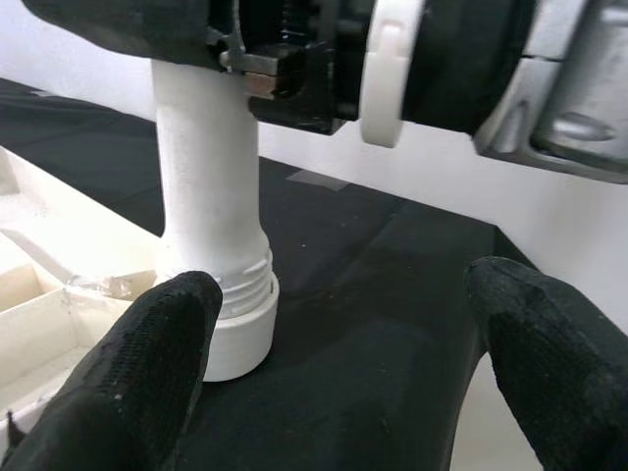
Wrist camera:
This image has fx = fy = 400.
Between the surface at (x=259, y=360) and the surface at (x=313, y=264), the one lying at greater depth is the surface at (x=313, y=264).
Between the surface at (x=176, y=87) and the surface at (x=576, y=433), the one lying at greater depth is the surface at (x=176, y=87).
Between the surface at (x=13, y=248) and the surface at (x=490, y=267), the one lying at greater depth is the surface at (x=13, y=248).
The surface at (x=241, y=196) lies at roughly 16.2 cm from the camera.
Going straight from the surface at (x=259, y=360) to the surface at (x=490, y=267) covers 14.3 cm.
